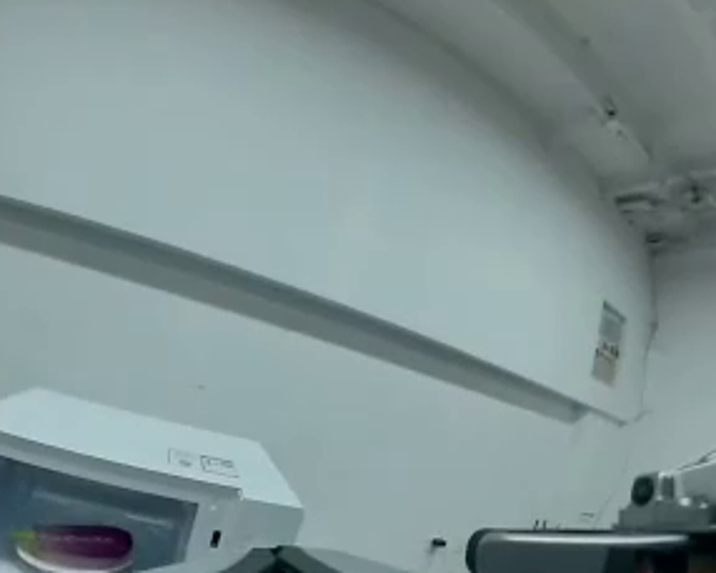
Prompt: How far is the point at (68,226) from the point at (229,319) (feet)? Return JSON.
Response: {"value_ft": 2.4}

Prompt: Please compute the straight-line distance between the point at (444,436) and the point at (526,228). (in feet) Return JSON.
Response: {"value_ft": 4.2}

Prompt: I want the one farther from the camera, the point at (271,146) or the point at (444,436). Return JSON.
Response: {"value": "point at (444,436)"}

Prompt: From where the camera is, is the point at (111,268) the more distant one compared to the point at (526,228)? Return JSON.
Response: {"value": false}

Prompt: What's the z-distance of the point at (184,376) from the camera (feet)? Return JSON.
Response: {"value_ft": 4.5}

Prompt: Quick one: depth of the point at (68,226) (feet)? Return JSON.
Response: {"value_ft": 4.0}

Prompt: The point at (229,319) — depth (feet)? Return JSON.
Response: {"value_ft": 4.9}

